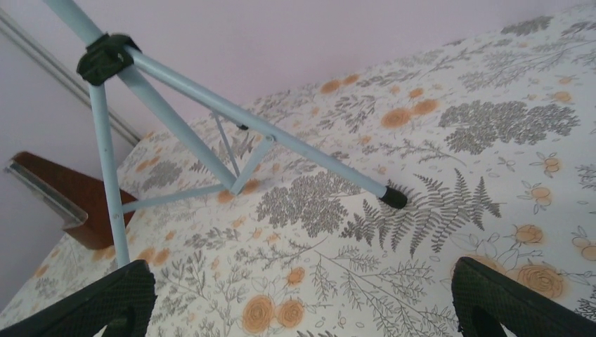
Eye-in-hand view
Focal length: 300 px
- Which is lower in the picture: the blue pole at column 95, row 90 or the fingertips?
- The fingertips.
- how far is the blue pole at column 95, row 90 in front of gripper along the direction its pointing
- 8.4 in.
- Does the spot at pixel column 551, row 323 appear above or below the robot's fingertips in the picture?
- Below.
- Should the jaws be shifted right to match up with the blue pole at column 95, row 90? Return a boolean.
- False
